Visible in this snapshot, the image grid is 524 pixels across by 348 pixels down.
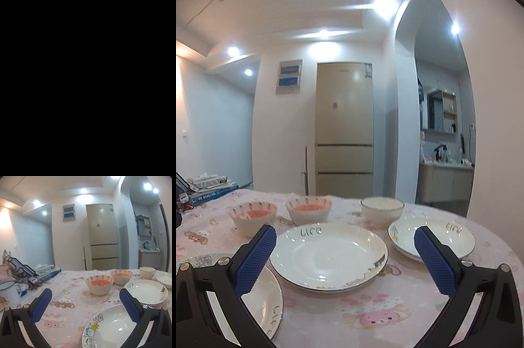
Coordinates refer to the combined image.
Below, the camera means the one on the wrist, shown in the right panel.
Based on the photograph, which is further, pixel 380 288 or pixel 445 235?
pixel 445 235

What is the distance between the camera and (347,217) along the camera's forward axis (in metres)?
0.473

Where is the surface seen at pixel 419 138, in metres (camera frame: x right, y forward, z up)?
(0.693, 1.512, 0.360)

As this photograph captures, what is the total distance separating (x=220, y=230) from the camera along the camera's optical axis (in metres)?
0.303

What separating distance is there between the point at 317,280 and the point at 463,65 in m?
2.821

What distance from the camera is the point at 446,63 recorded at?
1.713 meters

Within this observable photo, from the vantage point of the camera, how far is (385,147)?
1940 mm

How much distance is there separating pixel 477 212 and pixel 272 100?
2.232m

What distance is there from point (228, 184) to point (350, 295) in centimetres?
73.6

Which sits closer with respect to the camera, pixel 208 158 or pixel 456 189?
pixel 456 189

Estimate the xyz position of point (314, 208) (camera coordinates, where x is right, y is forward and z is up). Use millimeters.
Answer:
(-101, 456, -96)

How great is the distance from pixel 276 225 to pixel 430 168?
156.3 centimetres

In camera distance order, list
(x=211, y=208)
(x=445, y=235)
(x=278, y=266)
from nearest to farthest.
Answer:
(x=278, y=266) < (x=445, y=235) < (x=211, y=208)

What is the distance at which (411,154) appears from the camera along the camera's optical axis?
153.3 cm

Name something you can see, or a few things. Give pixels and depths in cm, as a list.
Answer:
- white bowl (382, 211): 37.4 cm

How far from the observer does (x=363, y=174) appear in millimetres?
1458

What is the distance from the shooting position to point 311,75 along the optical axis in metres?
1.758

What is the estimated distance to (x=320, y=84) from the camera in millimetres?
1323
